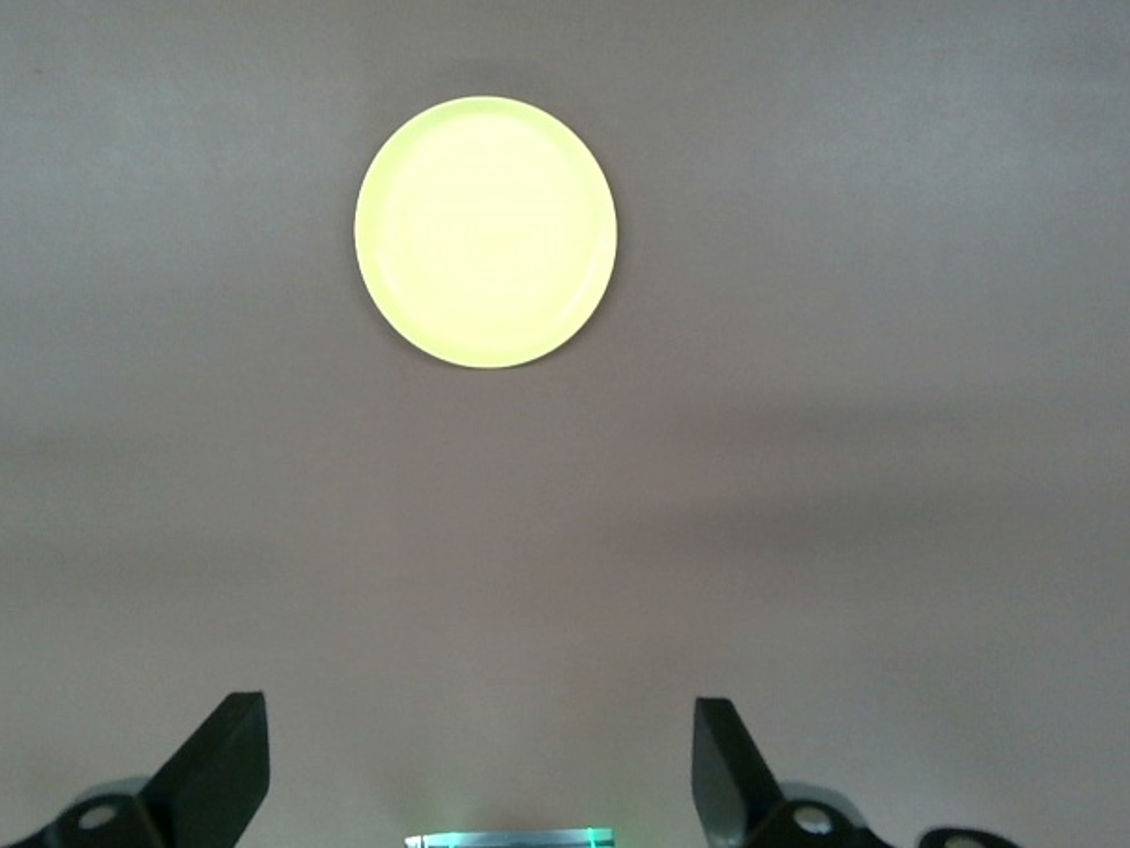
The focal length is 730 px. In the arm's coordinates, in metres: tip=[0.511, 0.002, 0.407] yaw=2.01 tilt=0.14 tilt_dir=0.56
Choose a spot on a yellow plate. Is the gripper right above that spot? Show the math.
Yellow plate: at (487, 233)
Going straight down, the gripper lands at: (507, 398)
Gap right in the image ≈ -0.012 m
Gap up in the image ≈ 0.123 m
Image right, in the arm's axes = (cos(yaw), sin(yaw)) = (cos(2.01), sin(2.01)) = (-0.425, 0.905)
Image up, in the arm's axes = (-sin(yaw), cos(yaw)) = (-0.905, -0.425)
Move = gap right × image right + gap up × image up = -0.012 × (-0.425, 0.905) + 0.123 × (-0.905, -0.425) = (-0.106, -0.063) m
New position = tip + move = (0.511, 0.002) + (-0.106, -0.063) = (0.405, -0.061) m
Distance to move = √((-0.106)² + (-0.063)²) = 0.123 m
Lined up (within 0.02 m)? 0.123 ≥ 0.02, so no
